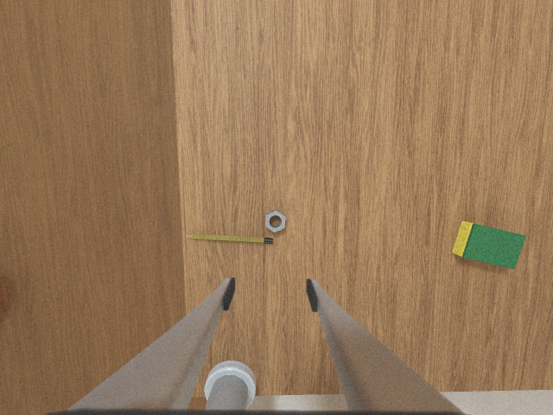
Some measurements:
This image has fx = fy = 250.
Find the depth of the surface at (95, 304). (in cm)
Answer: 115.1 cm
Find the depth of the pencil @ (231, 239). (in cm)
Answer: 42.6 cm
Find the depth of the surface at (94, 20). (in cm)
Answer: 101.2 cm
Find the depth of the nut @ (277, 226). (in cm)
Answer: 41.9 cm
